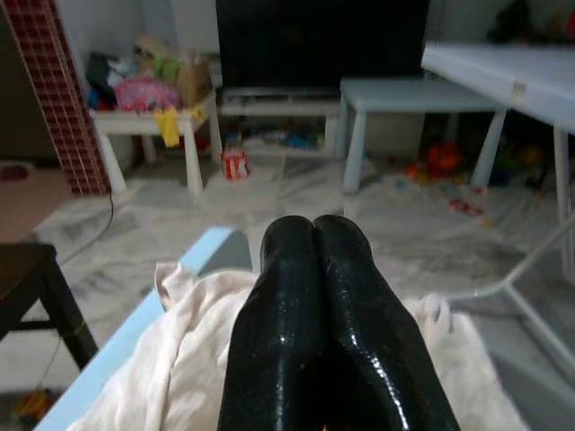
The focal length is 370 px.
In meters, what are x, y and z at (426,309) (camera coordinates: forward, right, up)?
(0.331, 0.121, -0.085)

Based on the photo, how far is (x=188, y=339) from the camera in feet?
0.728

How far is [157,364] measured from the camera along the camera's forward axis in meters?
0.213

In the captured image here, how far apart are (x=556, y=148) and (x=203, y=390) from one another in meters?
1.071

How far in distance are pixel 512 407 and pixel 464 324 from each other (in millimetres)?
73

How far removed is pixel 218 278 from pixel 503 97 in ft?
1.960

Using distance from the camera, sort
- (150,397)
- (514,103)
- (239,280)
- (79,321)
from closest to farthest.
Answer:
(150,397) → (239,280) → (514,103) → (79,321)

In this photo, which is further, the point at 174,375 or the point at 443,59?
the point at 443,59

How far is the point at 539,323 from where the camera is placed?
917 millimetres

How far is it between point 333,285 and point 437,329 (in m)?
0.281

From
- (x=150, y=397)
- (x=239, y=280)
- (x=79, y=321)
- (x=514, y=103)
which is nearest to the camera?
(x=150, y=397)

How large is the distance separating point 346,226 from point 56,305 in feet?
2.741

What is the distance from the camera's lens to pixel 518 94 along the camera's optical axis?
0.579 metres

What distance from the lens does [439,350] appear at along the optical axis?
0.297m

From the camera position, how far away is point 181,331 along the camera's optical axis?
22.4 centimetres

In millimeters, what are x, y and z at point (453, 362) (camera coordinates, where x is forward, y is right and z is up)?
(290, 128, -117)

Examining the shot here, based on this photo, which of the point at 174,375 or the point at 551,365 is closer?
the point at 174,375

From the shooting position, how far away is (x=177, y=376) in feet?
0.695

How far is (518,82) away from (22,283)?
2.965 ft

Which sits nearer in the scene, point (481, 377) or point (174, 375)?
point (174, 375)

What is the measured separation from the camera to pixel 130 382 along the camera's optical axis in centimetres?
21.0

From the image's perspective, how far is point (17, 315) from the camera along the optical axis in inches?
25.60

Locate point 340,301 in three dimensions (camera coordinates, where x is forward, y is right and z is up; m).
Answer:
(0.066, 0.009, -0.015)
